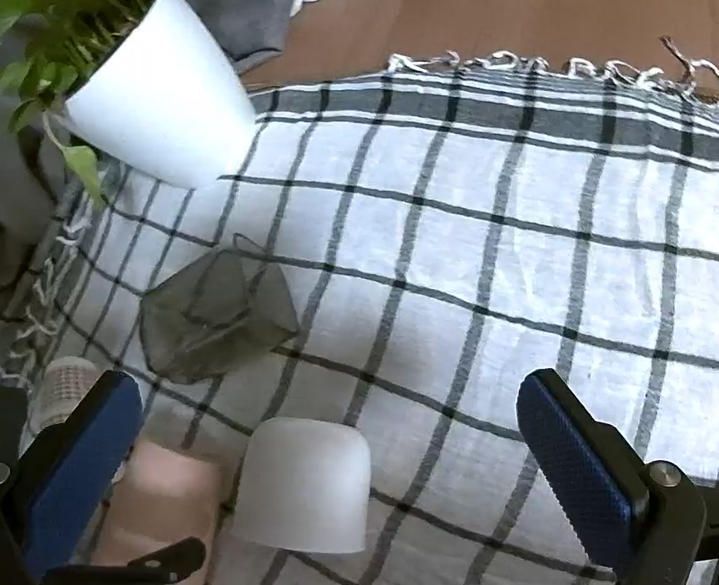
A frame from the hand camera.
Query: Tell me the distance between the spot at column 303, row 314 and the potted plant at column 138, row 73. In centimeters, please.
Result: Approximately 19.8cm.
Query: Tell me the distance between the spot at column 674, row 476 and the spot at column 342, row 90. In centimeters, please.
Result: Approximately 35.4cm.
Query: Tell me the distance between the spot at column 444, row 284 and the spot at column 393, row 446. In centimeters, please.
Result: Approximately 9.8cm.
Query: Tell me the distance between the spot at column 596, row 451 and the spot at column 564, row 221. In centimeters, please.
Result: Approximately 20.4cm.
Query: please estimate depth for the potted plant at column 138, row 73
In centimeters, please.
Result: Roughly 26.7cm.
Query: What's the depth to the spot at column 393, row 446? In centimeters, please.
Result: The camera is 25.5cm from the spot at column 393, row 446.
